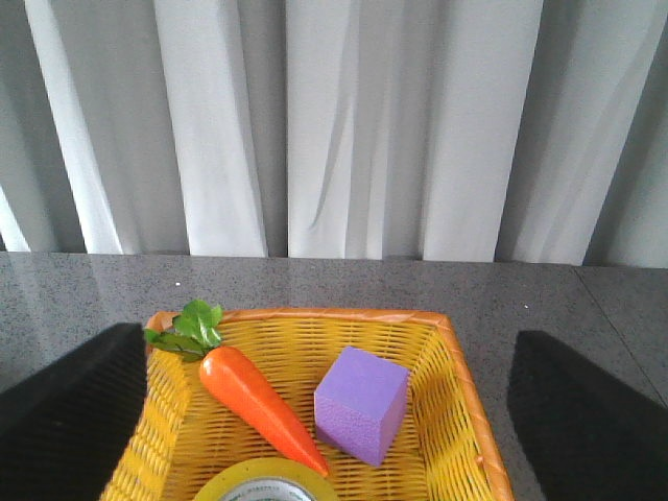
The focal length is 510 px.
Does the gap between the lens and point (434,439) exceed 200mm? Yep
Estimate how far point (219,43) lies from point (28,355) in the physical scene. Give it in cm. 38
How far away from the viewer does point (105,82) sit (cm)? 59
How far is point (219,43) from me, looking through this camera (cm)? 54
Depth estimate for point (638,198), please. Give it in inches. 26
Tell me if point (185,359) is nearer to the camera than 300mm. Nope
